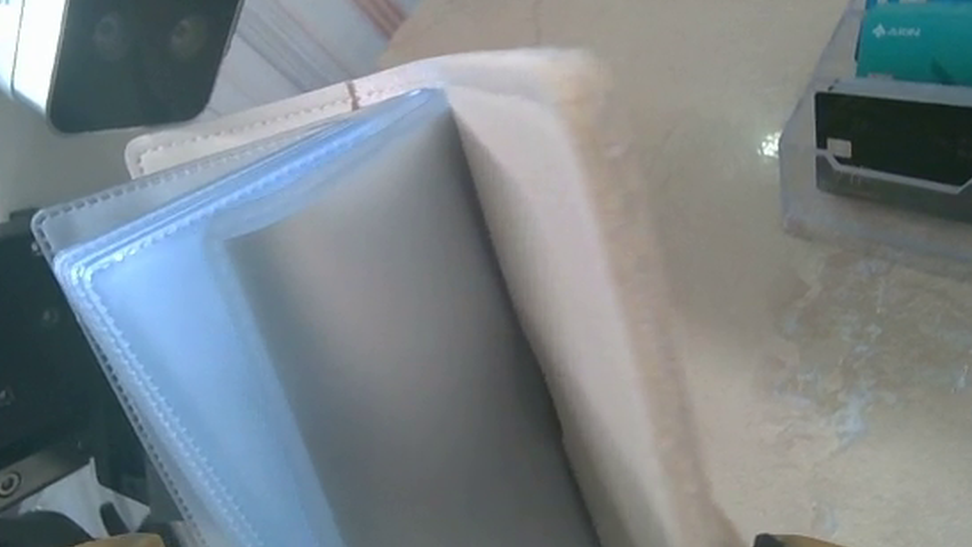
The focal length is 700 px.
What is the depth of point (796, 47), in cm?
39.4
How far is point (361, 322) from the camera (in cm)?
8.0
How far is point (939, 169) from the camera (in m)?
0.284
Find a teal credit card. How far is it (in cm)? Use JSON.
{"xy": [914, 43], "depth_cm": 29.1}
